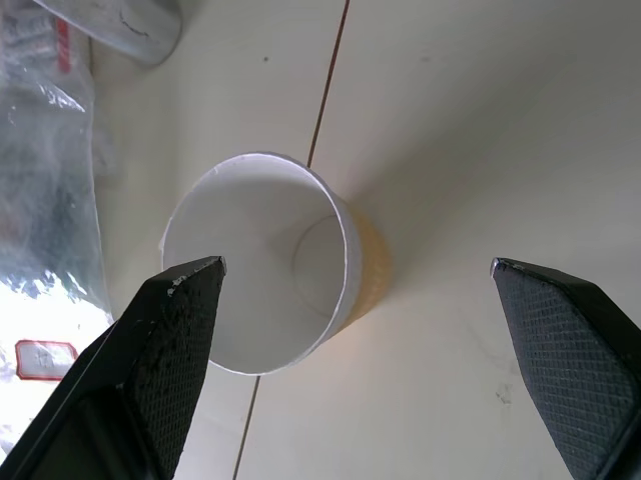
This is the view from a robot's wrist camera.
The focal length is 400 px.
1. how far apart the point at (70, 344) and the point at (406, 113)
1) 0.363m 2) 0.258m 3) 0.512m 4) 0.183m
2) 0.258m
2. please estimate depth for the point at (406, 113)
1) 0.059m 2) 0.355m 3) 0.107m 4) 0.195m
4) 0.195m
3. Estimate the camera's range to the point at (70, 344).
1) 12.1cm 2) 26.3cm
2) 26.3cm
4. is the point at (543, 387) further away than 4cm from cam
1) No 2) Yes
2) Yes
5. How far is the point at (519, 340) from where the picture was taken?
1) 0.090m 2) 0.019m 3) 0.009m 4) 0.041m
1) 0.090m
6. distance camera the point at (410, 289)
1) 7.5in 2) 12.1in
1) 7.5in
